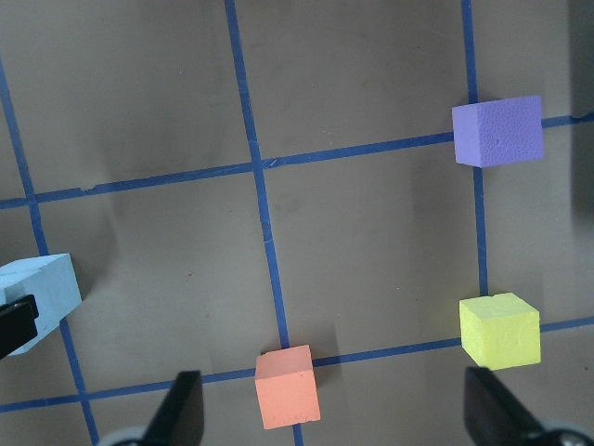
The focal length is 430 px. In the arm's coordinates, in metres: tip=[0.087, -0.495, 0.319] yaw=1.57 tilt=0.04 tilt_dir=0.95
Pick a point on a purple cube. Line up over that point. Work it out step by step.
Purple cube: at (498, 130)
Going straight down, the gripper lands at: (301, 237)
Error right in the picture: about 0.183 m
Error up in the picture: about 0.106 m
Picture right, in the arm's axes = (cos(yaw), sin(yaw)) = (cos(1.57), sin(1.57)) = (0.001, 1.000)
Picture up, in the arm's axes = (-sin(yaw), cos(yaw)) = (-1.000, 0.001)
Move = error right * picture right + error up * picture up = 0.183 * (0.001, 1.000) + 0.106 * (-1.000, 0.001) = (-0.106, 0.183) m
Target = tip + move = (0.087, -0.495) + (-0.106, 0.183) = (-0.019, -0.312) m
Length of the move = sqrt((-0.106)^2 + 0.183^2) = 0.211 m
Lined up already (within 0.02 m)? 0.211 >= 0.02, so no
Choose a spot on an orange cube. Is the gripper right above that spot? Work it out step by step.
Orange cube: at (289, 385)
Going straight down, the gripper lands at: (301, 237)
Error right in the picture: about -0.019 m
Error up in the picture: about -0.146 m
Picture right, in the arm's axes = (cos(yaw), sin(yaw)) = (cos(1.57), sin(1.57)) = (0.001, 1.000)
Picture up, in the arm's axes = (-sin(yaw), cos(yaw)) = (-1.000, 0.001)
Move = error right * picture right + error up * picture up = -0.019 * (0.001, 1.000) + (-0.146) * (-1.000, 0.001) = (0.146, -0.019) m
Target = tip + move = (0.087, -0.495) + (0.146, -0.019) = (0.233, -0.514) m
Length of the move = sqrt(0.146^2 + (-0.019)^2) = 0.147 m
Lined up (within 0.02 m)? 0.147 >= 0.02, so no
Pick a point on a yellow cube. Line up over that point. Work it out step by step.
Yellow cube: at (500, 329)
Going straight down, the gripper lands at: (301, 237)
Error right in the picture: about 0.200 m
Error up in the picture: about -0.093 m
Picture right, in the arm's axes = (cos(yaw), sin(yaw)) = (cos(1.57), sin(1.57)) = (0.001, 1.000)
Picture up, in the arm's axes = (-sin(yaw), cos(yaw)) = (-1.000, 0.001)
Move = error right * picture right + error up * picture up = 0.200 * (0.001, 1.000) + (-0.093) * (-1.000, 0.001) = (0.093, 0.200) m
Target = tip + move = (0.087, -0.495) + (0.093, 0.200) = (0.180, -0.295) m
Length of the move = sqrt(0.093^2 + 0.200^2) = 0.221 m
Lined up already (within 0.02 m)? 0.221 >= 0.02, so no
